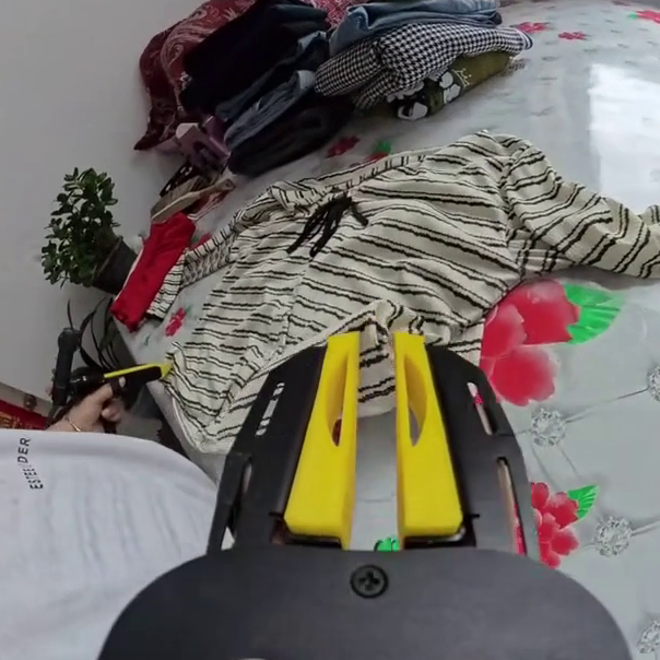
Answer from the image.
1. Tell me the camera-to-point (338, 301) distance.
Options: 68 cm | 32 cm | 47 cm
47 cm
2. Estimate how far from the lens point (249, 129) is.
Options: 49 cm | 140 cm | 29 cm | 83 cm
83 cm
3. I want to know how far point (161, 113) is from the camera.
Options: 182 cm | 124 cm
124 cm
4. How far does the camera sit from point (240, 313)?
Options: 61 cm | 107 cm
61 cm
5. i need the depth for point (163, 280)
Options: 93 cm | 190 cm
93 cm
